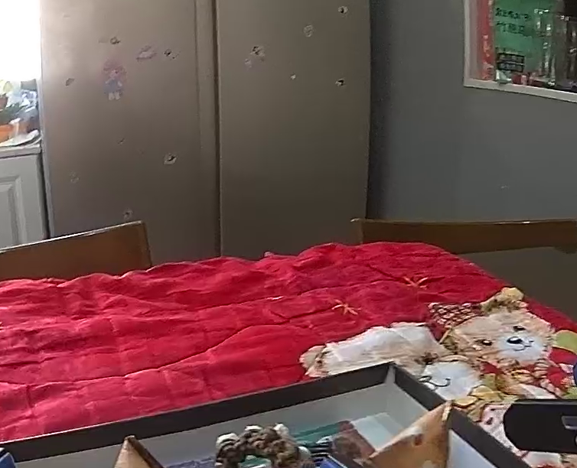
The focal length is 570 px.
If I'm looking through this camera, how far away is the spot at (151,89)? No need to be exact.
1.38 metres
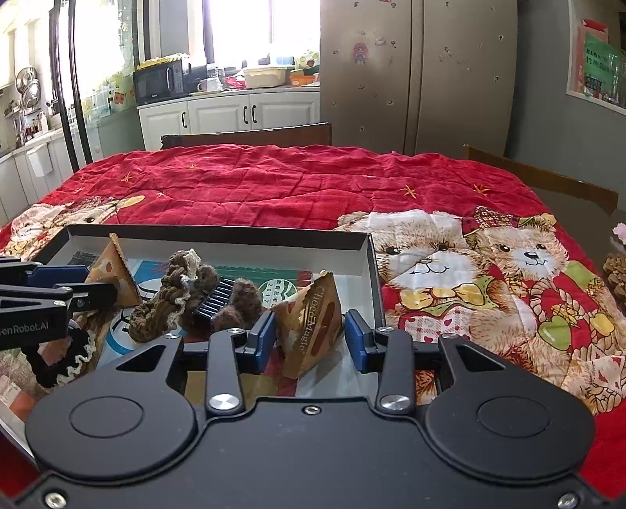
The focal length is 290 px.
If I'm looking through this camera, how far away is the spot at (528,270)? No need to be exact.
0.23 metres
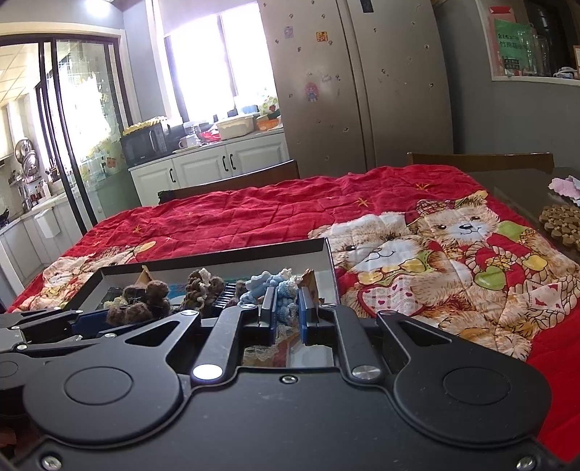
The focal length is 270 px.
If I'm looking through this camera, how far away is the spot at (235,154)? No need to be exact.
1.77 metres
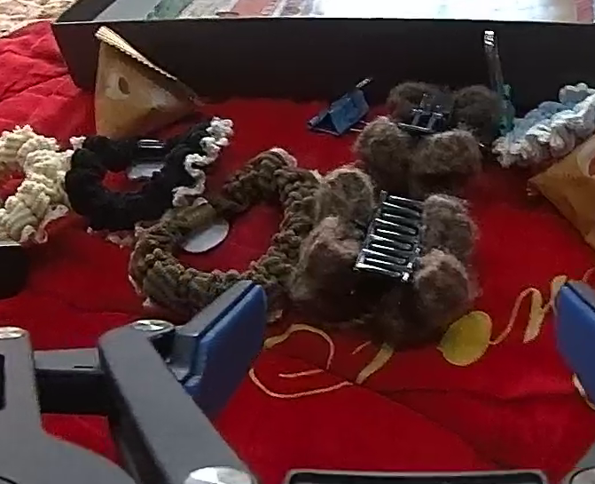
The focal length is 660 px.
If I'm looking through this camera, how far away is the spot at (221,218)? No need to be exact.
0.25 metres
